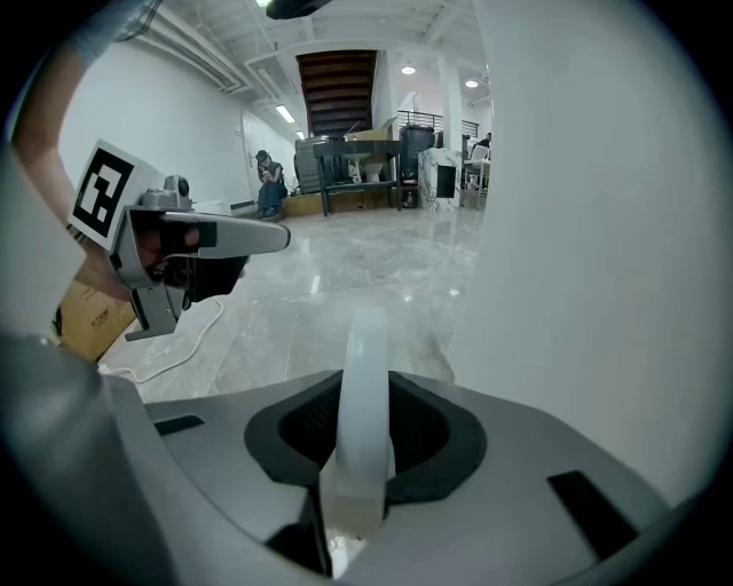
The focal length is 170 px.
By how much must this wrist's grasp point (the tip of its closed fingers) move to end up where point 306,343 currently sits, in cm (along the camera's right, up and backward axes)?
(-13.4, -7.6, -26.7)

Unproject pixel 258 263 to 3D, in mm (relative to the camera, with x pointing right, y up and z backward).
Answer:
(-591, 127, -842)

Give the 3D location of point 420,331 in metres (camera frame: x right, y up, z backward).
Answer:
(0.124, -0.103, -0.390)

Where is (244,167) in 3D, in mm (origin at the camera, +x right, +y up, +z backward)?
(-2533, 2461, -2696)

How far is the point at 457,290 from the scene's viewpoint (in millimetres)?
525

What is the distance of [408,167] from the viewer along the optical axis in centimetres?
246.4

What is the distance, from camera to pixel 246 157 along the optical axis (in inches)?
106.68

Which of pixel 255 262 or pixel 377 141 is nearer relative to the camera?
pixel 255 262

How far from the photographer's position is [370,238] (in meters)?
1.057

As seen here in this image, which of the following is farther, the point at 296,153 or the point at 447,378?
the point at 296,153

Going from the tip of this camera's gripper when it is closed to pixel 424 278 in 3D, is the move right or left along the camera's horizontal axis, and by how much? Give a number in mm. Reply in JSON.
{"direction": "right", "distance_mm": 206}

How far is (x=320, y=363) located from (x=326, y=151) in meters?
2.165

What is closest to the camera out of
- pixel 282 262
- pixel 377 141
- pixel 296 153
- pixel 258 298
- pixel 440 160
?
pixel 258 298

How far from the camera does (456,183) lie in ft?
6.506

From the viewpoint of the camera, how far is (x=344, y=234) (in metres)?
1.208

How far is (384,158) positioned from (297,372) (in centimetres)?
272.3

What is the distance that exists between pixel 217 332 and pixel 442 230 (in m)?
1.364

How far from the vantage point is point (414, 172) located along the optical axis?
8.189 feet

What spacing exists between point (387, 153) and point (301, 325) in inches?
98.63

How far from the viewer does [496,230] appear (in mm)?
125

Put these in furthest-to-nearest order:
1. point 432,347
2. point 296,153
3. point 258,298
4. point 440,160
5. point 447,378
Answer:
point 296,153
point 440,160
point 258,298
point 432,347
point 447,378

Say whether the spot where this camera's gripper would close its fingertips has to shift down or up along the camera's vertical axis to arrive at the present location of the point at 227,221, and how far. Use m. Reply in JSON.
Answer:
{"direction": "up", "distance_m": 0.107}

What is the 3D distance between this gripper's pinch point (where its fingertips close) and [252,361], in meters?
0.353

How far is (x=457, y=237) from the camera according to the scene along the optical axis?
3.359 ft

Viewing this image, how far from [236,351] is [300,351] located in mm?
172

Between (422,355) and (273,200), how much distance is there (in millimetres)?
2601
